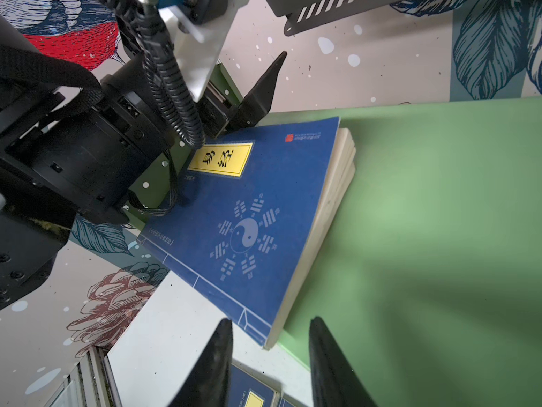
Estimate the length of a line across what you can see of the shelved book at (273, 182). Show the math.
Real span ≈ 13.6 cm
Edges: (203, 295), (313, 121)
Span in the image = √((313 − 203)² + (295 − 121)²) = 206 px
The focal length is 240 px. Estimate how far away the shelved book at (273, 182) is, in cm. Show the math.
Distance from the camera = focal length × real span ÷ span in the image = 240 × 13.6 ÷ 206 = 15.8 cm
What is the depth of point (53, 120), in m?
0.144
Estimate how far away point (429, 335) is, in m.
0.104
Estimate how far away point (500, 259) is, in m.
0.108
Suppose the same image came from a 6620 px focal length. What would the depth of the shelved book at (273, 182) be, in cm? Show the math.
Distance from the camera = focal length × real span ÷ span in the image = 6620 × 13.6 ÷ 206 = 437.0 cm
